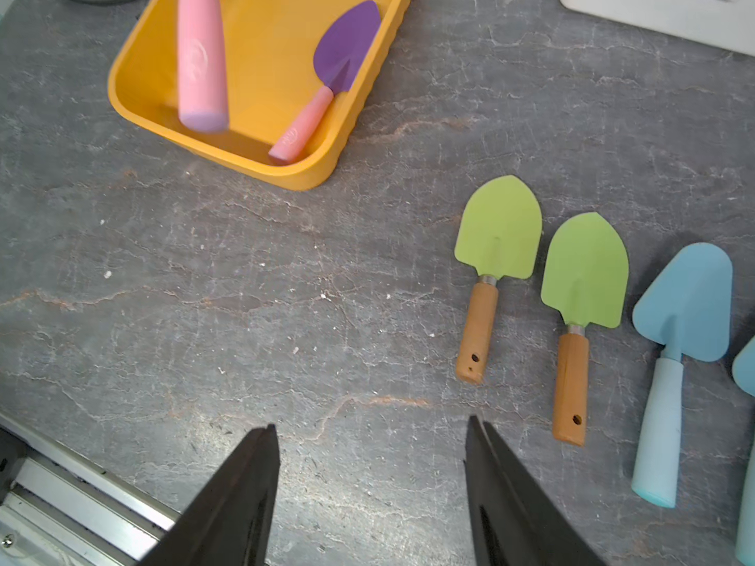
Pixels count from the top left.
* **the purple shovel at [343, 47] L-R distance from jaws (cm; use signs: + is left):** 2.9
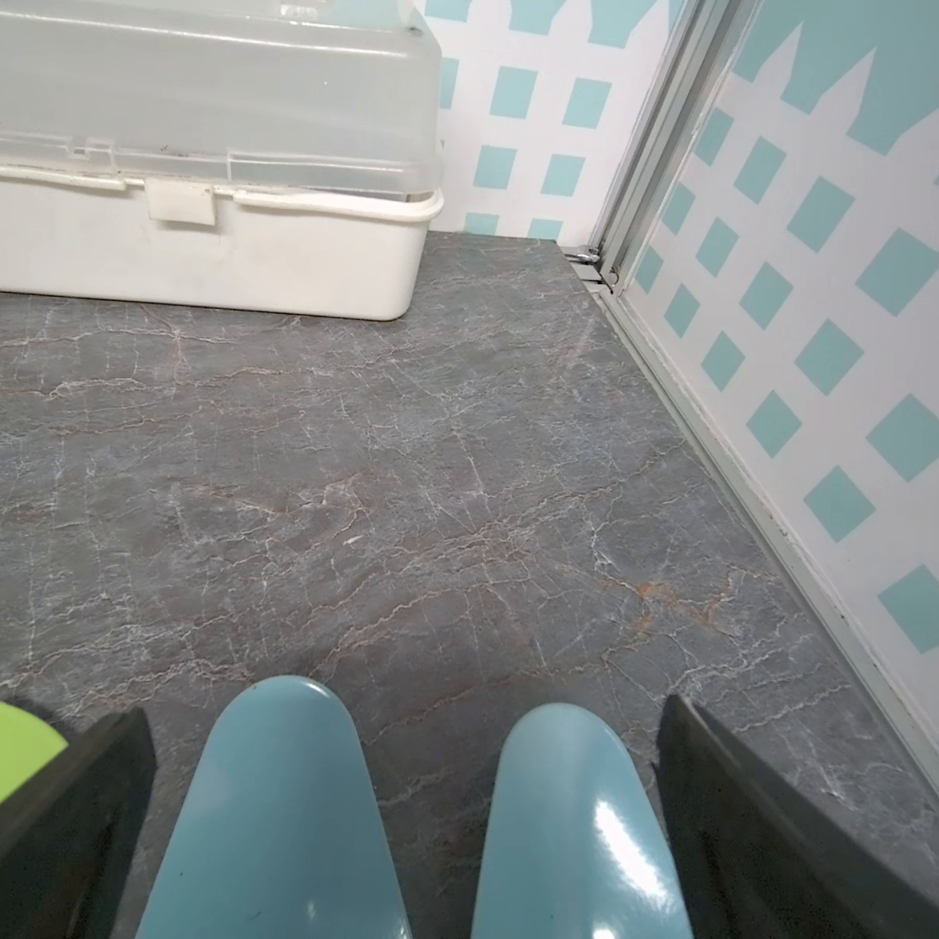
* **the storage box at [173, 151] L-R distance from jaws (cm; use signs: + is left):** 10.8
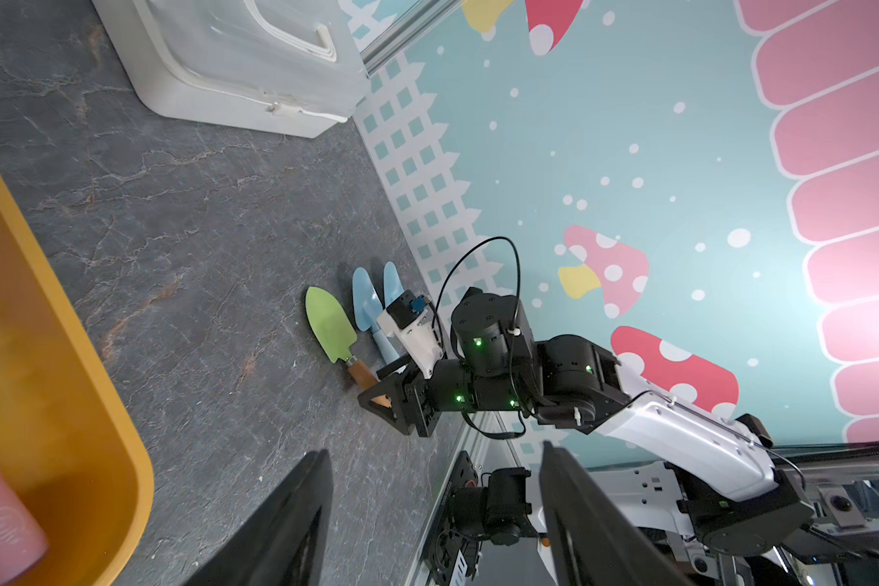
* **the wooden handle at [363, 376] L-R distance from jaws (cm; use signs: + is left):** 9.3
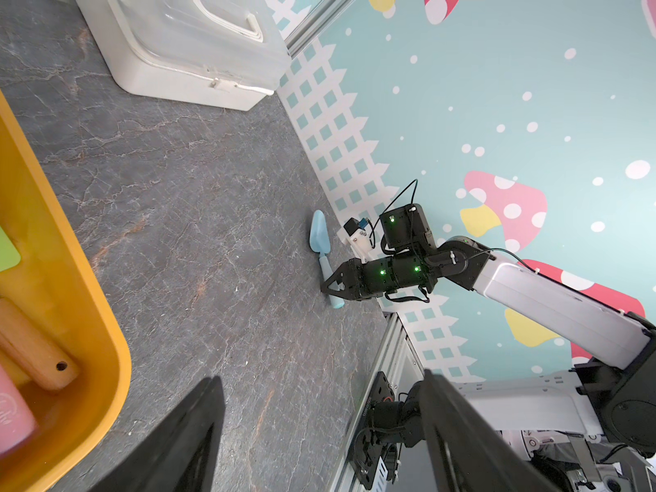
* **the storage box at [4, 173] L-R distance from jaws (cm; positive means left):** 24.3
